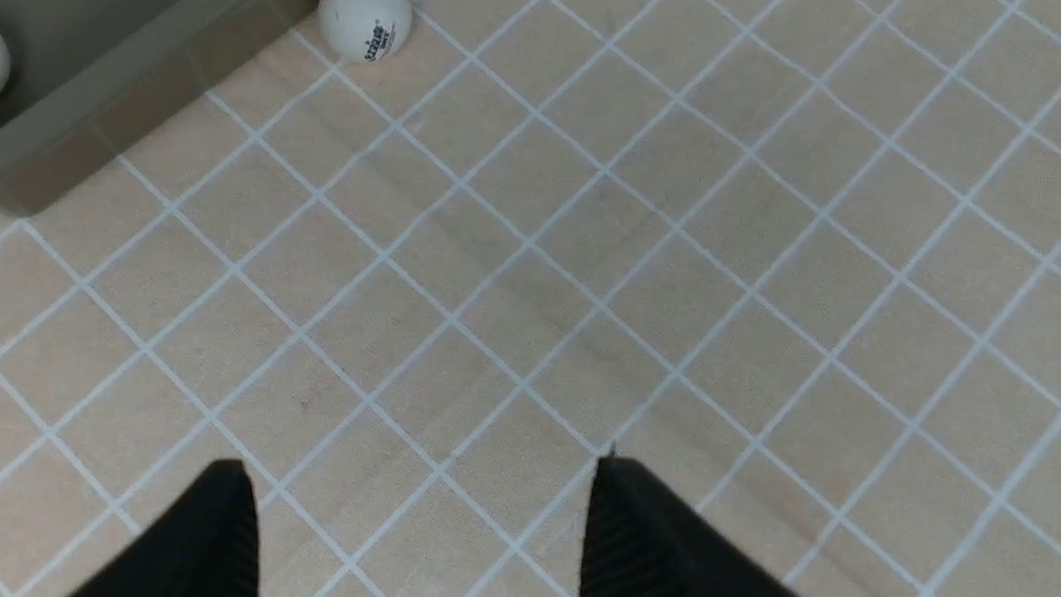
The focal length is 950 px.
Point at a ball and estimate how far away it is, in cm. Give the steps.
Pixel: (364, 1)
Edges: (319, 14), (411, 14)
Size in the image = 411 − 319 = 92 px
Actual size ≈ 3.9 cm
Distance = focal length × actual size ÷ size in the image = 950 × 3.9 ÷ 92 = 40.3 cm
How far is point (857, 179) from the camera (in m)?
0.411
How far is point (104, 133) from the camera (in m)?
0.374
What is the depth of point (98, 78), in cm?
32.0
